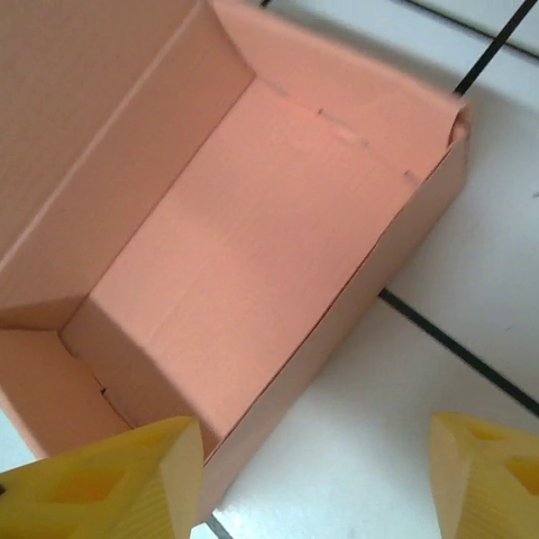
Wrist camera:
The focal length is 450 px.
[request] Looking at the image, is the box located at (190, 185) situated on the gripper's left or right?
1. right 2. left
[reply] 2.
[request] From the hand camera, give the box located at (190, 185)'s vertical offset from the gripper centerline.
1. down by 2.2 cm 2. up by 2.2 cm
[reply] 2.
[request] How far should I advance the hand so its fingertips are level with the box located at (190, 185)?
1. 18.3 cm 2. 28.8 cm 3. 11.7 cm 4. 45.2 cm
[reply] 3.
